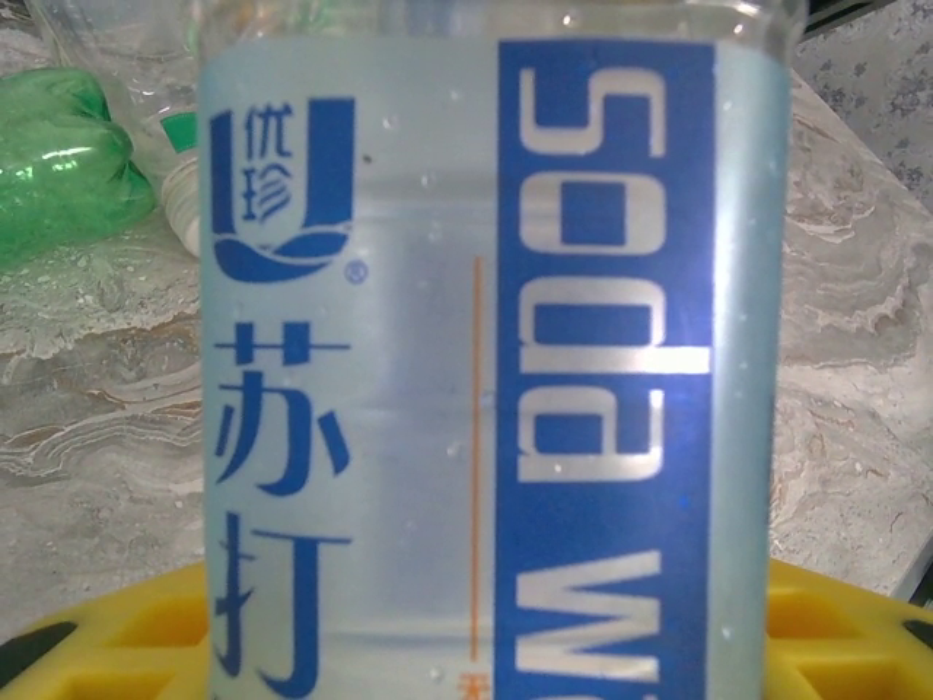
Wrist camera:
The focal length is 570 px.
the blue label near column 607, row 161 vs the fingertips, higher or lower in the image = higher
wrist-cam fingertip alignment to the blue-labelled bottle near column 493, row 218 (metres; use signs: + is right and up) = (+0.001, +0.060)
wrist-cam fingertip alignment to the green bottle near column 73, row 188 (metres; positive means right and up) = (-0.149, +0.036)
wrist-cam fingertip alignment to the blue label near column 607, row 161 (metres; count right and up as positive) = (+0.011, +0.065)
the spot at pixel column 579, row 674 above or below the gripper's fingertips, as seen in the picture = below
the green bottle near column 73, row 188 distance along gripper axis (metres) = 0.142
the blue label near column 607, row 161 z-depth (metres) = 0.051
